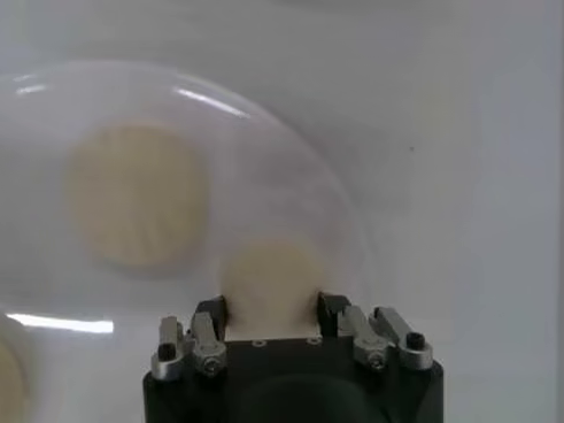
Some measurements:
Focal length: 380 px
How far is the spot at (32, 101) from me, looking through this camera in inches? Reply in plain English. The z-distance from the camera to the spot at (32, 101) is 8.0 inches.
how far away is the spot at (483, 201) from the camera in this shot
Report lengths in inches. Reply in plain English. Along the camera's viewing axis, the spot at (483, 201) is 12.8 inches out.
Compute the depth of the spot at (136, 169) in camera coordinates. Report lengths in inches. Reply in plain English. The spot at (136, 169) is at a depth of 8.9 inches.
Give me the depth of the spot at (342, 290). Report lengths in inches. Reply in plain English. The estimated depth of the spot at (342, 290) from the camera is 10.6 inches.
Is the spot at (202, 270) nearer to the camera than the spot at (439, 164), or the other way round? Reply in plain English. Comparing the spot at (439, 164) with the spot at (202, 270), the nearer to the camera is the spot at (202, 270).
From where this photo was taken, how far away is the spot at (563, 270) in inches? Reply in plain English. The camera depth at the spot at (563, 270) is 13.7 inches.
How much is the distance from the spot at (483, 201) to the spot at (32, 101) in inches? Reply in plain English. The distance separating the spot at (483, 201) and the spot at (32, 101) is roughly 13.2 inches.
